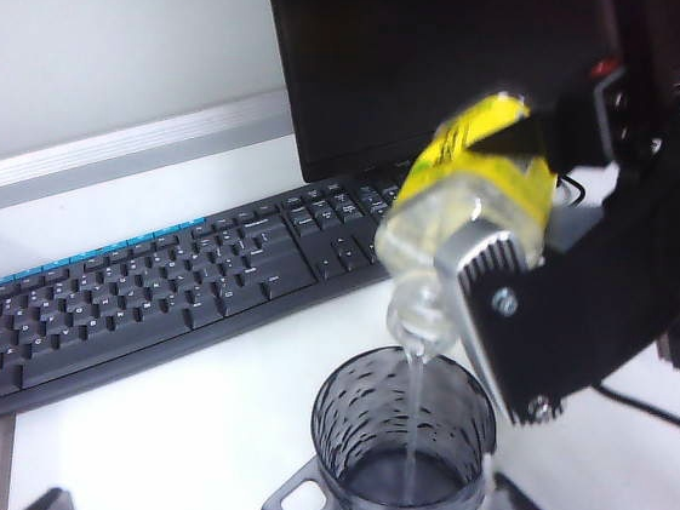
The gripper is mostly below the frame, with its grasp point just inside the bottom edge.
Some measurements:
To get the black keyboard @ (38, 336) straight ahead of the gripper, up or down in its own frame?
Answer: Move down.
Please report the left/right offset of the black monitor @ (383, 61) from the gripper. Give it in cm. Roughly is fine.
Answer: Looks like 4 cm right.
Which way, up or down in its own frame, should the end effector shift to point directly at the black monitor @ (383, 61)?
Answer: It's up.
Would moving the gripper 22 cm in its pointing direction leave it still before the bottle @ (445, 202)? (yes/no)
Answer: No
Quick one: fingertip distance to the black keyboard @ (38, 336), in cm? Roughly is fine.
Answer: Around 36 cm, I'd say.
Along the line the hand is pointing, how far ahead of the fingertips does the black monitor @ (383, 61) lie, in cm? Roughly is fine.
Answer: 32 cm from the fingertips.
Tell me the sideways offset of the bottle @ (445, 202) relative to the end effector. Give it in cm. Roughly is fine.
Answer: Approximately 4 cm right.
